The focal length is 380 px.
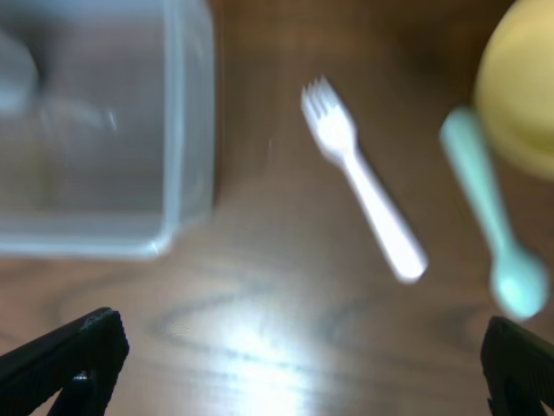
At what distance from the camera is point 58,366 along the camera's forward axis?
0.243 ft

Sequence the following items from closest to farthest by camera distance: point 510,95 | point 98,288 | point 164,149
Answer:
1. point 510,95
2. point 164,149
3. point 98,288

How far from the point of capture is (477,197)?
265mm

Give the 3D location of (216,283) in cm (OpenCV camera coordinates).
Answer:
(-4.9, 6.1, 30.7)

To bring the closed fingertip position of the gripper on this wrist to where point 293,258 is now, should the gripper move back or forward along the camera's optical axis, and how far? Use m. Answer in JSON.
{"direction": "forward", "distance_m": 0.200}

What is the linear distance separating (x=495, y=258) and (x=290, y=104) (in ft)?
0.63

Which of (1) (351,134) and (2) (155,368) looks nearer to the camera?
(1) (351,134)

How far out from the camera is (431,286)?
27.9 centimetres

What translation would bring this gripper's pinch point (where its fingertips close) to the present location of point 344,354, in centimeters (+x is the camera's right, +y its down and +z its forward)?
(4.9, 8.1, 19.9)

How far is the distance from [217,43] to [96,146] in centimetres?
12.9

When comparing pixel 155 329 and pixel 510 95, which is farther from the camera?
pixel 155 329

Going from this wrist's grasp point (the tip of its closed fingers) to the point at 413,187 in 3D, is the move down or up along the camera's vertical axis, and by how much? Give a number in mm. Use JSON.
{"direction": "up", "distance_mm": 50}

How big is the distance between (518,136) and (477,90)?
44 millimetres

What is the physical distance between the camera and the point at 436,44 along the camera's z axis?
266 millimetres

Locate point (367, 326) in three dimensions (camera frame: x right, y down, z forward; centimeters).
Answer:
(7.1, 9.2, 28.9)

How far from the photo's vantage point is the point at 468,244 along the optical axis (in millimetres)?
272

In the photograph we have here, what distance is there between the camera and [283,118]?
289 millimetres

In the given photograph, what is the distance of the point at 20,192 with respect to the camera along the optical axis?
32.9 centimetres

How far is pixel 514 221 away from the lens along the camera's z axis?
0.27m

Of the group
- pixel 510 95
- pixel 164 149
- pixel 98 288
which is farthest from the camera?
pixel 98 288

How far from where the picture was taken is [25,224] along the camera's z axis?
0.33 metres

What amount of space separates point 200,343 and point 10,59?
0.859ft

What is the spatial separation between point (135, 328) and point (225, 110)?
19.7 centimetres

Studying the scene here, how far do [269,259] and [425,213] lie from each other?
0.410 feet

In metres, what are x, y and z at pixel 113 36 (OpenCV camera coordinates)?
(-0.130, -0.137, 0.305)

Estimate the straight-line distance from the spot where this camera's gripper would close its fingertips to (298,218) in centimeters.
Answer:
20.0
